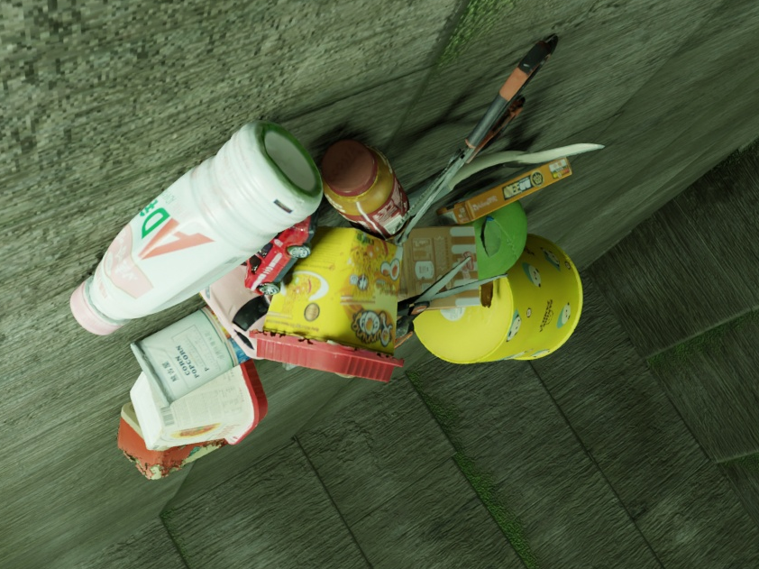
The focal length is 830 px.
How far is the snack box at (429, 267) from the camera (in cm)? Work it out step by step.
Endpoints: (438, 226), (438, 309)
Actual span ≈ 9.6 cm
Apparent span = 309 - 226 = 83 px
Distance from the camera = focal length * actual span / apparent span = 830 * 9.6 / 83 = 96.0 cm
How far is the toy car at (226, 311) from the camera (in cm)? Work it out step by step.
Endpoints: (214, 282), (264, 358)
Actual span ≈ 8.3 cm
Apparent span = sqrt((264 - 214)^2 + (358 - 282)^2) = 91 px
Distance from the camera = focal length * actual span / apparent span = 830 * 8.3 / 91 = 75.7 cm
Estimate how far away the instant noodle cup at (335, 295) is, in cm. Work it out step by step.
Endpoints: (339, 227), (340, 375)
Actual span ≈ 13.3 cm
Apparent span = sqrt((340 - 339)^2 + (375 - 227)^2) = 148 px
Distance from the camera = focal length * actual span / apparent span = 830 * 13.3 / 148 = 74.6 cm
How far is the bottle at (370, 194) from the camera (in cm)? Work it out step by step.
Endpoints: (323, 154), (404, 219)
Actual span ≈ 8.7 cm
Apparent span = sqrt((404 - 323)^2 + (219 - 154)^2) = 104 px
Distance from the camera = focal length * actual span / apparent span = 830 * 8.7 / 104 = 69.4 cm
